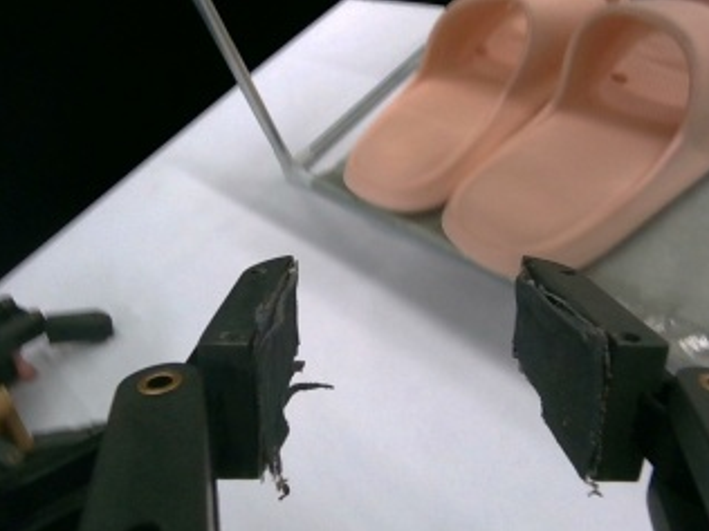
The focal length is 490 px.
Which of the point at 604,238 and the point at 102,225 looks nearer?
the point at 604,238

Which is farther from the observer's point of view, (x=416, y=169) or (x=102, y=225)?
(x=102, y=225)

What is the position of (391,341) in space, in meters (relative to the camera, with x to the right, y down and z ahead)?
(0.021, 0.044, 0.278)

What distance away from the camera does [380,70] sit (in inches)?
17.62

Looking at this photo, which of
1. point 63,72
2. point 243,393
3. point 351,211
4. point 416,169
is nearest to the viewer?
point 243,393

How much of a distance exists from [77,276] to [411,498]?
327mm

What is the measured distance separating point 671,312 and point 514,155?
0.389 feet

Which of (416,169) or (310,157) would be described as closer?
(416,169)

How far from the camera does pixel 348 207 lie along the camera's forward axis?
0.353 meters

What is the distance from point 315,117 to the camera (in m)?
0.436

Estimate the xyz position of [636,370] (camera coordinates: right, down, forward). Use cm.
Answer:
(4.0, 1.5, 6.9)

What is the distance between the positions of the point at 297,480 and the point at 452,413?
86mm

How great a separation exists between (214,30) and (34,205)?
76.5 centimetres

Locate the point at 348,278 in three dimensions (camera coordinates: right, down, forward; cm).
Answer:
(-0.4, 0.9, 31.5)

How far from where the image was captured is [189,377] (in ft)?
0.231

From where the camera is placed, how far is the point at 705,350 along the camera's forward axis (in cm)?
22.0

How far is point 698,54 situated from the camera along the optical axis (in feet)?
0.778

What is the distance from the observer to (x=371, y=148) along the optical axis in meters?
0.330

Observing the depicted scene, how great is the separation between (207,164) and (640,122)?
0.342 metres

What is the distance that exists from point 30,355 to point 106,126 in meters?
0.653

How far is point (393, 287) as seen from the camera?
30.0 centimetres

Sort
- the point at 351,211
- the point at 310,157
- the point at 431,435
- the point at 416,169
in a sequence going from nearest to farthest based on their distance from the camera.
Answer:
the point at 431,435 → the point at 416,169 → the point at 351,211 → the point at 310,157

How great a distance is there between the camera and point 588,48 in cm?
29.5
